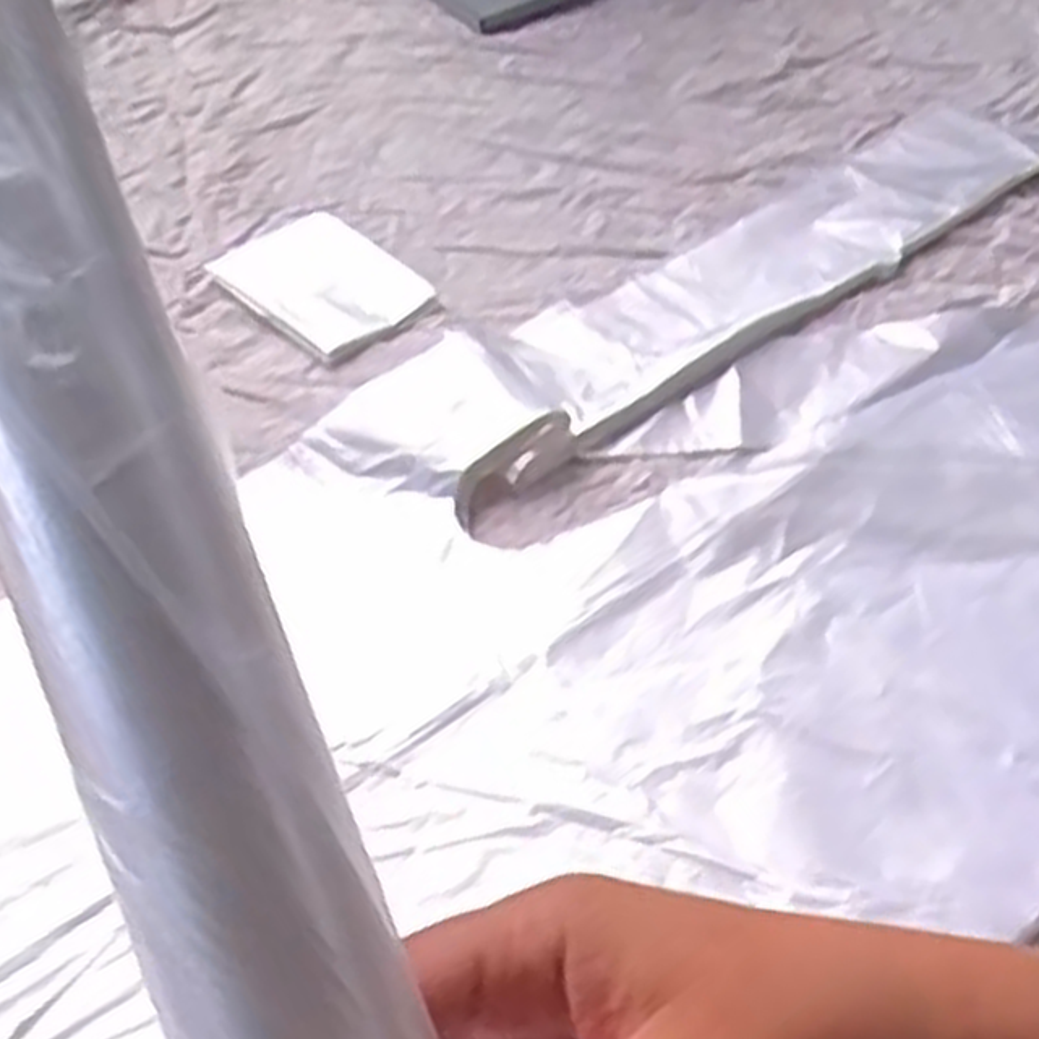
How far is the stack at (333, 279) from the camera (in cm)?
57.2
